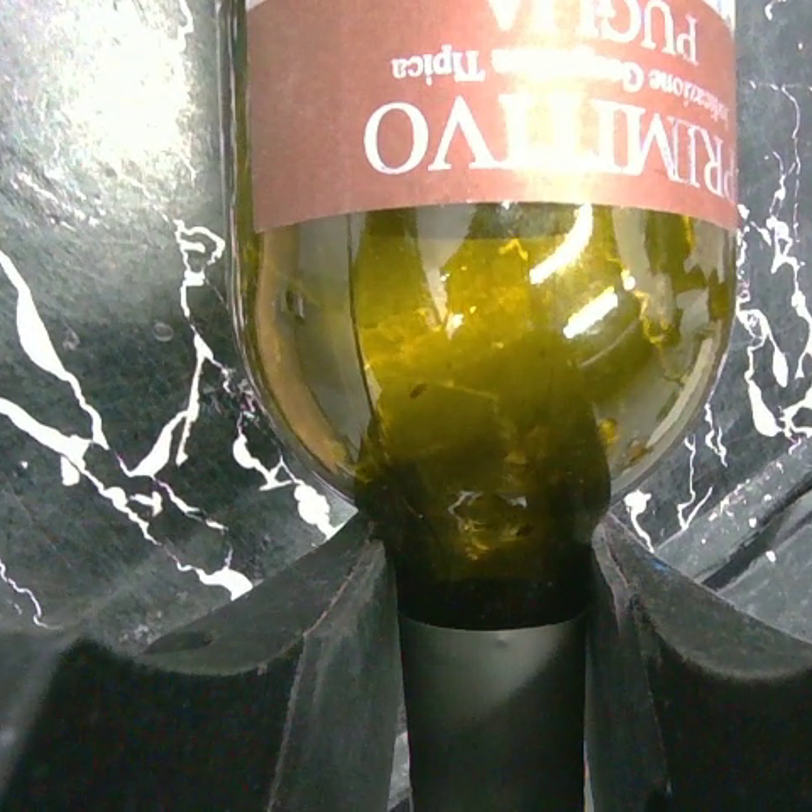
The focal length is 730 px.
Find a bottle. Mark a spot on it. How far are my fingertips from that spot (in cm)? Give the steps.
Where the fingertips would meet: at (487, 500), depth ≈ 14.9 cm
Bottle: at (484, 142), depth ≈ 7.7 cm
Forward = object depth − fingertip depth = 7.7 − 14.9 = -7.2 cm
Right of the fingertips ≈ 0.1 cm
Down from the fingertips ≈ -4.6 cm
Distance = √(forward² + right² + down²) = √((-7.2)² + 0.1² + (-4.6)²) = 8.5 cm
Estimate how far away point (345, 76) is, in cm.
7.8
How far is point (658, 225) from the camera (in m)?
0.08
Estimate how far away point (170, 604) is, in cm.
21.4
